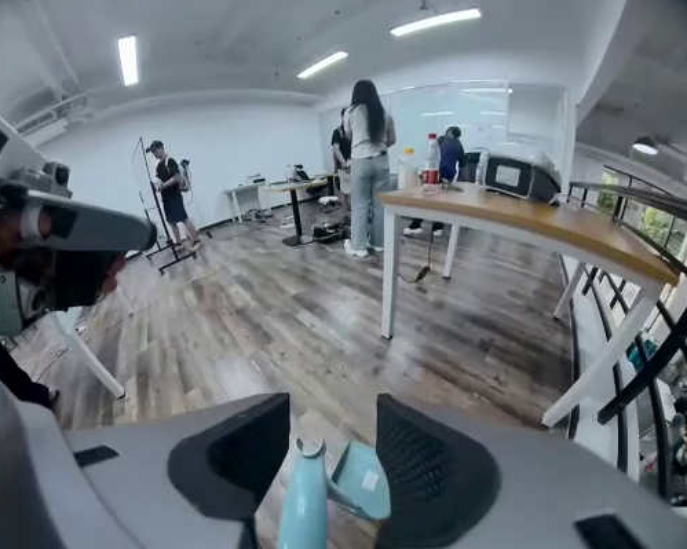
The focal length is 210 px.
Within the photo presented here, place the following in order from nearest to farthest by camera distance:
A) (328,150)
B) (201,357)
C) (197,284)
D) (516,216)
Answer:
1. (516,216)
2. (201,357)
3. (197,284)
4. (328,150)

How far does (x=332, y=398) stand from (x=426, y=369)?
0.485 m

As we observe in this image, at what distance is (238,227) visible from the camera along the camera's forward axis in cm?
392.5

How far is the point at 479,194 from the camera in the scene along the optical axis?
78.6cm

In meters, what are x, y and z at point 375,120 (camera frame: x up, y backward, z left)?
(1.336, -1.584, -0.278)

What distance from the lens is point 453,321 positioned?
48.42 inches

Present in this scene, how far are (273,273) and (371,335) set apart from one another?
4.060 feet

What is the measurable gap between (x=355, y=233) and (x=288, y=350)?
4.561 ft

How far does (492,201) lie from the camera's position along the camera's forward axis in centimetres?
65.4

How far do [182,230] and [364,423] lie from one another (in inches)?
192.23

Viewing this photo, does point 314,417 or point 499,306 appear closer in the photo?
point 314,417

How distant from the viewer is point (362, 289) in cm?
162.9

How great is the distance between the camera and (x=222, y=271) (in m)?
2.125

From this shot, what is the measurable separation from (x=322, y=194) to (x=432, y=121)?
340.6cm

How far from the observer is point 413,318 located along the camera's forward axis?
128.0 cm

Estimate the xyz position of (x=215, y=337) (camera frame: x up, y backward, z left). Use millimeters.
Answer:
(-414, -1206, 860)

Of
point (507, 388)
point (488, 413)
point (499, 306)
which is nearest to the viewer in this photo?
point (488, 413)

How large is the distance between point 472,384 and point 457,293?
0.809 metres

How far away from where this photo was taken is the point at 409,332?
117.8 cm

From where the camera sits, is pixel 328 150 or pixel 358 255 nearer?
pixel 358 255

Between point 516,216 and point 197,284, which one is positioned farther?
point 197,284

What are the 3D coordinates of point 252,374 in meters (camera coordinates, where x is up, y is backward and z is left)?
(-0.524, -0.954, 0.479)

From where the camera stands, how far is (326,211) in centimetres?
446.7
